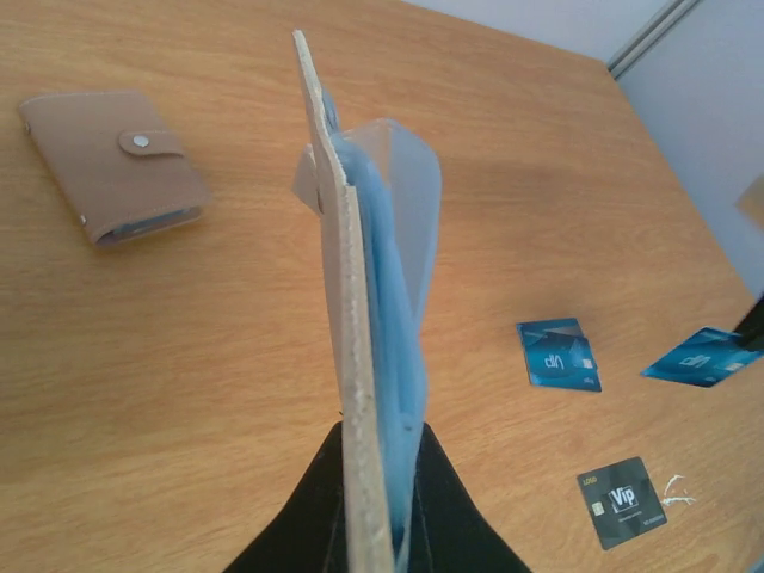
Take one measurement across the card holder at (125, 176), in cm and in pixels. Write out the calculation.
Real size ≈ 8.0 cm
Edges: (61, 187), (167, 128)
Apparent size = √((167 - 61)² + (187 - 128)²) = 121 px
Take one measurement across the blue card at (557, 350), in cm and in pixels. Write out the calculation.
Real size ≈ 6.4 cm
Edges: (550, 320), (567, 388)
Apparent size = √((567 - 550)² + (388 - 320)²) = 70 px
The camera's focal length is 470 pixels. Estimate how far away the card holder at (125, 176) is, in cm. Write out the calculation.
Distance = focal length × real size / apparent size = 470 × 8.0 / 121 = 31.1 cm
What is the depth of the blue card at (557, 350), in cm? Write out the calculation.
Distance = focal length × real size / apparent size = 470 × 6.4 / 70 = 43.0 cm
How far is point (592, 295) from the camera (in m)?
0.487
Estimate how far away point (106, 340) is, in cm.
26.2
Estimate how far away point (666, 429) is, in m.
0.441
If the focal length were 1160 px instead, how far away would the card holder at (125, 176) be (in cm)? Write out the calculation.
Distance = focal length × real size / apparent size = 1160 × 8.0 / 121 = 76.7 cm
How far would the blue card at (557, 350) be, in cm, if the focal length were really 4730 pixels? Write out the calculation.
Distance = focal length × real size / apparent size = 4730 × 6.4 / 70 = 432.5 cm
